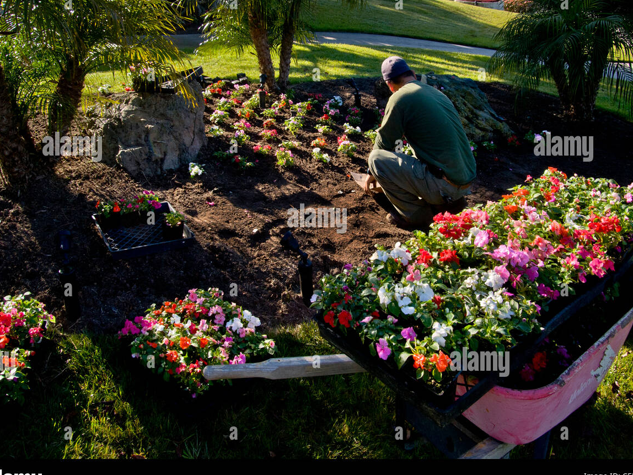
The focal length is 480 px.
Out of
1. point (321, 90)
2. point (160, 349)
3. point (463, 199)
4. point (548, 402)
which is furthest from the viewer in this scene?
point (321, 90)

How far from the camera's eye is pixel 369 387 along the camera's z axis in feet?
11.4

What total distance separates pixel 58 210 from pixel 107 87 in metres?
2.98

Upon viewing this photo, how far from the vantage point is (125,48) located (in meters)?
4.93

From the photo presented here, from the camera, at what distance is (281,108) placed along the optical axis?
8.03 meters

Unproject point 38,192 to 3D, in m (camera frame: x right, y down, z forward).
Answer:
(-2.90, -0.47, 5.01)

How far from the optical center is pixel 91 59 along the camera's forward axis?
5.11 m

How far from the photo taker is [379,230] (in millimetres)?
5317

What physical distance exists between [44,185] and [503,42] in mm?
7700

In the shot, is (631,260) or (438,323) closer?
(438,323)

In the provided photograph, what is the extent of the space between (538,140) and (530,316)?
19.5ft

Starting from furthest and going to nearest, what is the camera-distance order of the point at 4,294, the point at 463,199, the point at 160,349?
1. the point at 463,199
2. the point at 4,294
3. the point at 160,349

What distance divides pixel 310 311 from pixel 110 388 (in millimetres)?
1704

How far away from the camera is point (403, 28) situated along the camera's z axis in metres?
18.3

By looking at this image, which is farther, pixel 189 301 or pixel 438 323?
pixel 189 301

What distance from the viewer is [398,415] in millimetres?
3001

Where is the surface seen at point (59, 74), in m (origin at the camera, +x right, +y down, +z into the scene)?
(-2.74, -1.74, 5.14)

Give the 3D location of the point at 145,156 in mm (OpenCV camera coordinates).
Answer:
(-2042, -966, 5728)

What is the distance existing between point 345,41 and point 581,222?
547 inches

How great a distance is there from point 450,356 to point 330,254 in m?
2.65

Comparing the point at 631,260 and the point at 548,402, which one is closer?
the point at 548,402

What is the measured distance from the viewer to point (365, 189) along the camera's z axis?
5.95m

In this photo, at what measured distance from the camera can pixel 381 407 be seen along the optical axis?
331 cm
